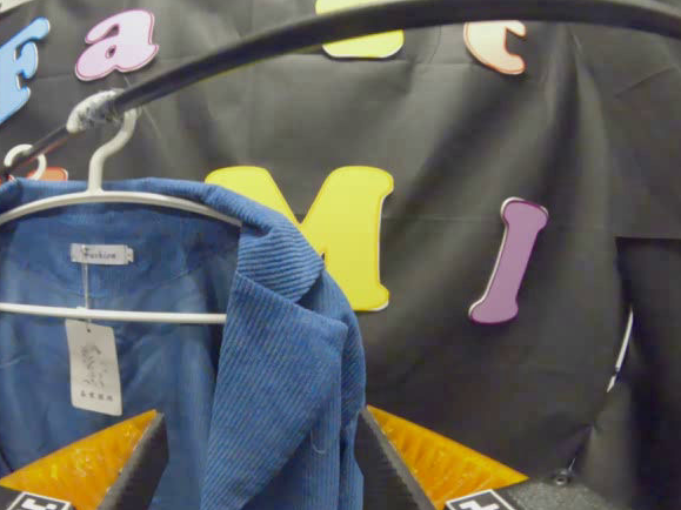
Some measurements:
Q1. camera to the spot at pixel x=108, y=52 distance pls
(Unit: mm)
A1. 619 mm

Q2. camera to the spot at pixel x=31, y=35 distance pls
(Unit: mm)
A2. 550 mm

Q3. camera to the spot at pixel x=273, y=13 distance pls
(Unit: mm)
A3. 697 mm

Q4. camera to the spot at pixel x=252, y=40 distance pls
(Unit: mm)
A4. 145 mm

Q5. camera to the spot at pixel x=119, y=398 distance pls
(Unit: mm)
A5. 248 mm

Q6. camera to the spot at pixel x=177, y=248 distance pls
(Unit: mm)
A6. 252 mm

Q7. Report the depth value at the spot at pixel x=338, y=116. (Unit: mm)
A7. 706 mm

